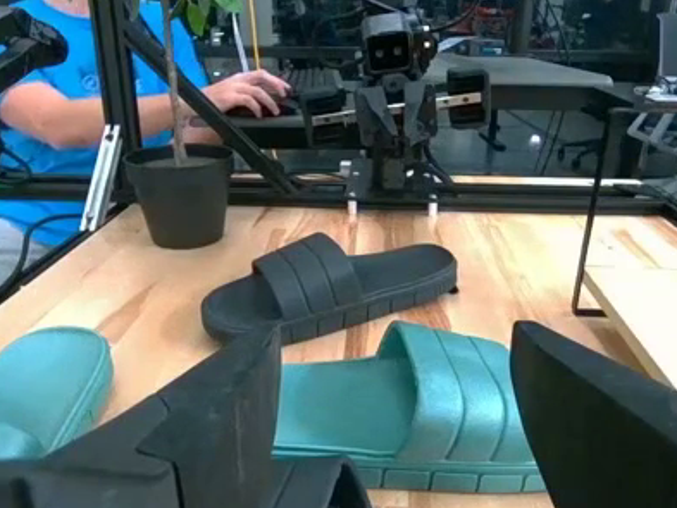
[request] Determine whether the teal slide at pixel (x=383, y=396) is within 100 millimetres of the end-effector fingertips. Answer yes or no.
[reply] No
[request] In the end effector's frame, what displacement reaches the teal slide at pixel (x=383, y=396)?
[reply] 8 millimetres to the right / 146 millimetres down / 187 millimetres forward
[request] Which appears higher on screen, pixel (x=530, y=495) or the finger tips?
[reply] The finger tips
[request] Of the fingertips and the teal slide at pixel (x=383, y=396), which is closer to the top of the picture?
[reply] The fingertips
